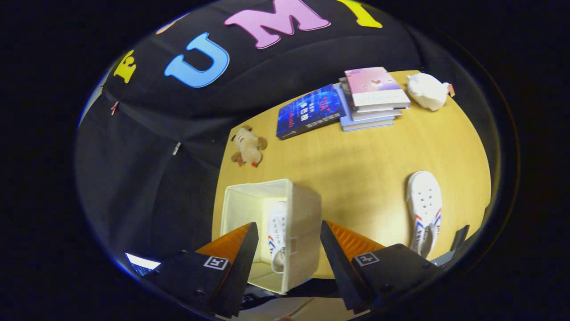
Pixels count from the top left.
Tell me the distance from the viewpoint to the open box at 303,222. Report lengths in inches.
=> 10.5 inches
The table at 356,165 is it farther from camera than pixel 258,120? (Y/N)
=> N
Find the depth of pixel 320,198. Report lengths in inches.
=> 15.1 inches
